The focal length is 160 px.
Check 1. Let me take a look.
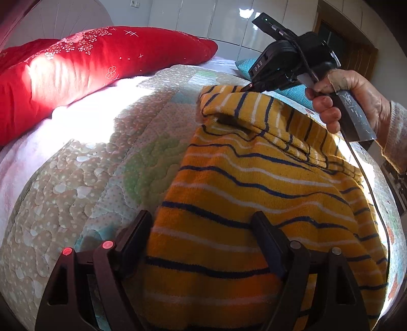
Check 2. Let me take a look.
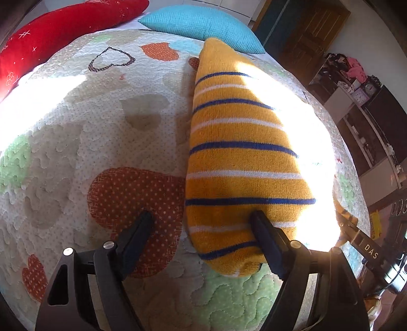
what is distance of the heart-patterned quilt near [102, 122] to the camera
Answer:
14.7 cm.
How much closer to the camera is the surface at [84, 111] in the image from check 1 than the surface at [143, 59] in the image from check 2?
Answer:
4.8 cm.
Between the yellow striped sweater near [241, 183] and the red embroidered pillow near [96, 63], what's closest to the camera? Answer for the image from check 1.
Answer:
The yellow striped sweater.
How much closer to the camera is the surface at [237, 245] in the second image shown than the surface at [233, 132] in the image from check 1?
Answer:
10.3 cm.
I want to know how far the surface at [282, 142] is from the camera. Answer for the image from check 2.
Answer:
11.5 cm.
